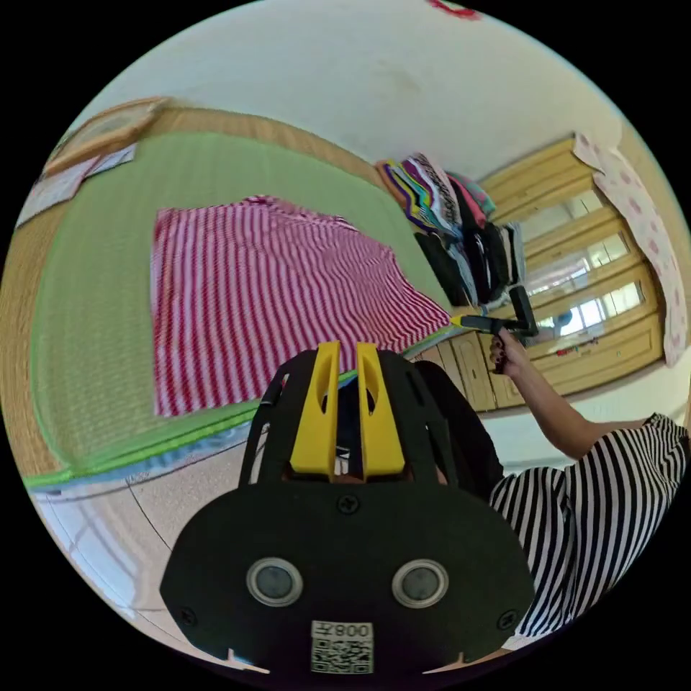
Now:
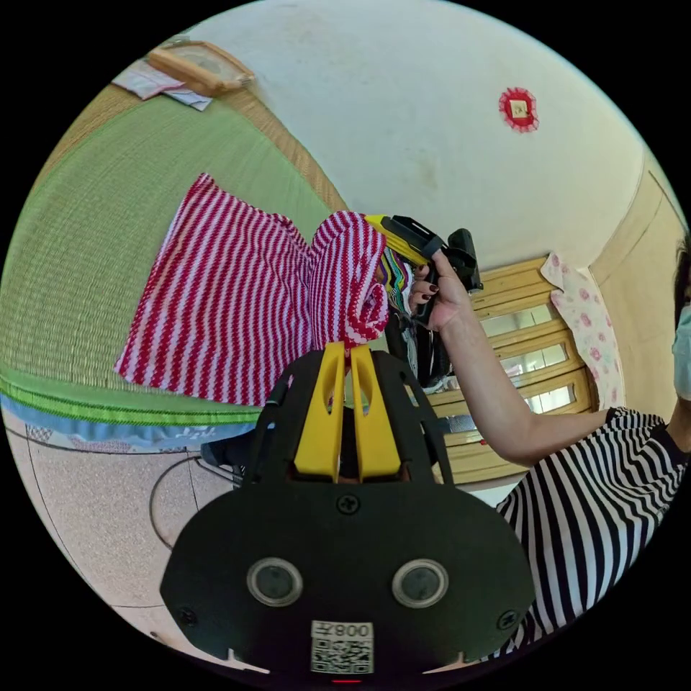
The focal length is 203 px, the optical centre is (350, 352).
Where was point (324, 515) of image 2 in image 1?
on the gripper
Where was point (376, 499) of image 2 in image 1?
on the gripper
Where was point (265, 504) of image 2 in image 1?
on the gripper
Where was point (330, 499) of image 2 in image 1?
on the gripper
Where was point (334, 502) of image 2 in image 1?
on the gripper
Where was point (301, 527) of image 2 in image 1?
on the gripper
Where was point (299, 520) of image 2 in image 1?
on the gripper
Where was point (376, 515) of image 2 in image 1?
on the gripper
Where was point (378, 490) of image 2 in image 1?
on the gripper
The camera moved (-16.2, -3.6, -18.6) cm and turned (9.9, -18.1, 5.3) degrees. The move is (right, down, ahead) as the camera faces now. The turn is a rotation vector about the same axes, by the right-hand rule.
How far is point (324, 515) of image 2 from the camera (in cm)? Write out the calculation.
Same point in image 1: it moves with the camera, so can't triangulate
Depth by eye ~ 4.5 cm
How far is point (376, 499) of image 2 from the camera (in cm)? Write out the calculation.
Same point in image 1: it moves with the camera, so can't triangulate
Depth by eye ~ 4.8 cm
